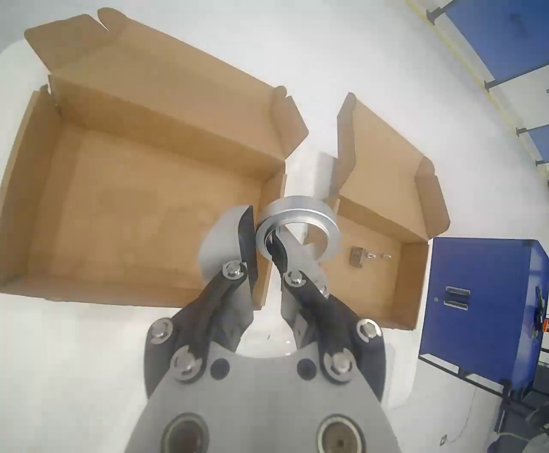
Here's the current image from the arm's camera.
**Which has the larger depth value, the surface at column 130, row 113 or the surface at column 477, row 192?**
The surface at column 477, row 192

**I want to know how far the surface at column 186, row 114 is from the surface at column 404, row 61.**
250.8 centimetres

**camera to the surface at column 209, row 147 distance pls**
30.4 centimetres

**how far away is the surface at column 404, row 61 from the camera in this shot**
180.4 centimetres

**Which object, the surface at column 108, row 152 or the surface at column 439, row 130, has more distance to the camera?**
The surface at column 439, row 130

